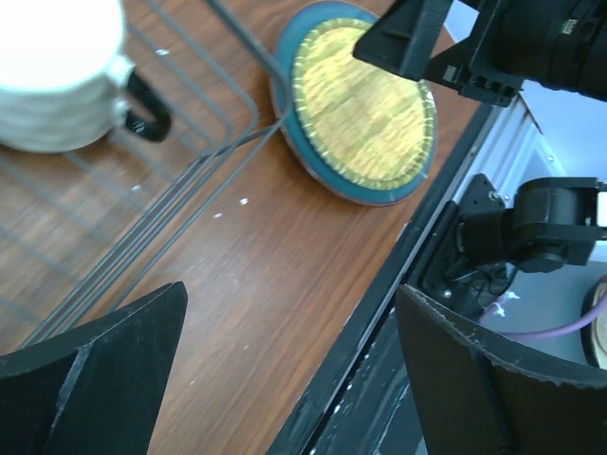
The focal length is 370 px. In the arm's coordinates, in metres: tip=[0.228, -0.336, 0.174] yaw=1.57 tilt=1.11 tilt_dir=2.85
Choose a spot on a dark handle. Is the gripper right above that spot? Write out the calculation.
Dark handle: pixel (155, 130)
Spot straight below the gripper: (191, 295)
Gap right in the image ≈ -0.043 m
Gap up in the image ≈ 0.102 m
Image right, in the arm's axes = (cos(yaw), sin(yaw)) = (cos(1.57), sin(1.57)) = (0.001, 1.000)
Image up, in the arm's axes = (-sin(yaw), cos(yaw)) = (-1.000, 0.001)
Move = gap right * image right + gap up * image up = -0.043 * (0.001, 1.000) + 0.102 * (-1.000, 0.001) = (-0.102, -0.043) m
New position = tip + move = (0.228, -0.336) + (-0.102, -0.043) = (0.126, -0.379) m
Distance to move = sqrt((-0.102)^2 + (-0.043)^2) = 0.111 m
Lined up (within 0.02 m)? 0.111 >= 0.02, so no
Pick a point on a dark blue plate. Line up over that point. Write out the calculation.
Dark blue plate: pixel (325, 177)
Spot straight below the gripper: (191, 295)
Gap right in the image ≈ 0.106 m
Gap up in the image ≈ 0.105 m
Image right, in the arm's axes = (cos(yaw), sin(yaw)) = (cos(1.57), sin(1.57)) = (0.001, 1.000)
Image up, in the arm's axes = (-sin(yaw), cos(yaw)) = (-1.000, 0.001)
Move = gap right * image right + gap up * image up = 0.106 * (0.001, 1.000) + 0.105 * (-1.000, 0.001) = (-0.105, 0.106) m
New position = tip + move = (0.228, -0.336) + (-0.105, 0.106) = (0.123, -0.230) m
Distance to move = sqrt((-0.105)^2 + 0.106^2) = 0.149 m
Lined up already (within 0.02 m)? 0.149 >= 0.02, so no
